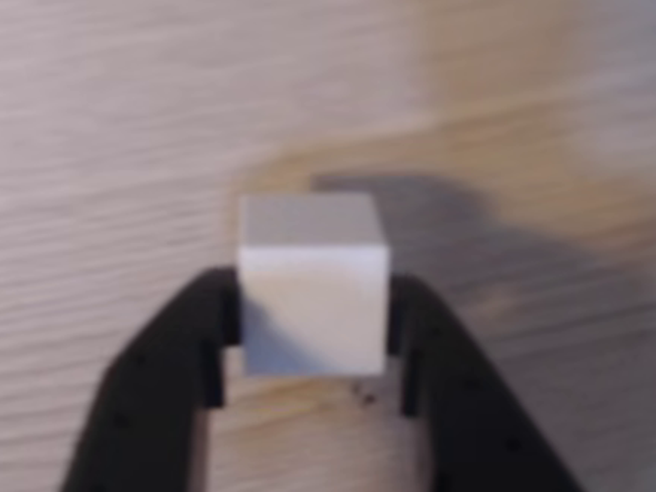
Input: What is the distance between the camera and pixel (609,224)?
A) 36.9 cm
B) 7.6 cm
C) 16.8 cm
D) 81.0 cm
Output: C) 16.8 cm
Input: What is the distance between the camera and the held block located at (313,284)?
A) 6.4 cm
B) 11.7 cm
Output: B) 11.7 cm
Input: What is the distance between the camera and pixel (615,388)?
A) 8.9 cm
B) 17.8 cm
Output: B) 17.8 cm
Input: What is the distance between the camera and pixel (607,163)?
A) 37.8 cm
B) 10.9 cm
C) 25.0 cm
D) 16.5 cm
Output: D) 16.5 cm
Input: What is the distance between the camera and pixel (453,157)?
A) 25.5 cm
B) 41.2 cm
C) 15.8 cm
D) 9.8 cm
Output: C) 15.8 cm
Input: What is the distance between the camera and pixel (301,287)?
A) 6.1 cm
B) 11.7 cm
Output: B) 11.7 cm
